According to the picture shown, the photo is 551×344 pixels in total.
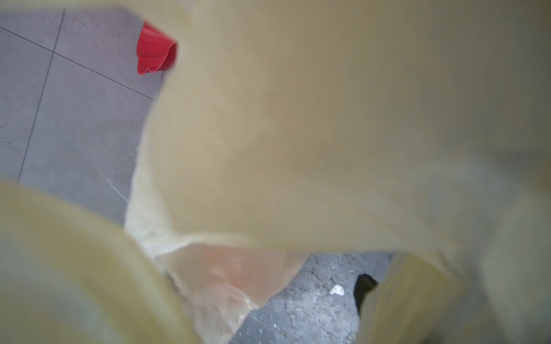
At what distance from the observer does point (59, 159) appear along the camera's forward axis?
1.408 ft

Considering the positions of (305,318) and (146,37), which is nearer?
(305,318)

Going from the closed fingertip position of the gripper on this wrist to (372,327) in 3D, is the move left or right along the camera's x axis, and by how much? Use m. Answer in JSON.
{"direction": "right", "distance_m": 0.047}

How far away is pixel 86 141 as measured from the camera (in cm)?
45.9

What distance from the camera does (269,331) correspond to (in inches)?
7.94

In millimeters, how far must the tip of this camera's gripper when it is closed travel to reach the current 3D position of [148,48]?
565

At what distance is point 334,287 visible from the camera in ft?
0.565

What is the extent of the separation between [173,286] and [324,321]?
0.135 metres

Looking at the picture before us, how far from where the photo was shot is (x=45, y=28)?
394 mm

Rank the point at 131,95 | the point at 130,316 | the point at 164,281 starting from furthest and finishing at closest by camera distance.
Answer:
the point at 131,95 → the point at 164,281 → the point at 130,316

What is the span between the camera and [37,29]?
15.25 inches

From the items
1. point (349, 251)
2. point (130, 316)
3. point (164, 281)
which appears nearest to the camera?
point (130, 316)

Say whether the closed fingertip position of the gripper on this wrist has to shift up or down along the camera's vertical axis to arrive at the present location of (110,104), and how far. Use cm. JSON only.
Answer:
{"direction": "up", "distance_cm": 21.0}

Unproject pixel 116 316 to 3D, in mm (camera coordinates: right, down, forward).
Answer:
(-50, 47, 66)

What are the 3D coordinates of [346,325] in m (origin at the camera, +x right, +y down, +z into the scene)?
(0.070, 0.122, 0.162)

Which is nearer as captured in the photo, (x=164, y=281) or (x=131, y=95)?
(x=164, y=281)

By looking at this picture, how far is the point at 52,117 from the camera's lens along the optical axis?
1.359 ft

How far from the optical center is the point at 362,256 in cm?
16.3

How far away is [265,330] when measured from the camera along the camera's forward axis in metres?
0.205

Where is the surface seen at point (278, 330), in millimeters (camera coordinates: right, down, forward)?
(15, 153, 196)

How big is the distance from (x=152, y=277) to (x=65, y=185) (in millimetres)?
483

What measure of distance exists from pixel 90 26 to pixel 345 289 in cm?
68.4

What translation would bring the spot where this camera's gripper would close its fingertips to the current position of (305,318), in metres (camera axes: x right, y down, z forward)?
(0.041, 0.080, 0.088)

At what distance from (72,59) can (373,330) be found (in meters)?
0.657

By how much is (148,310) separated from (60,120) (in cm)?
55.4

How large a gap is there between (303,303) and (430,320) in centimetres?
11.3
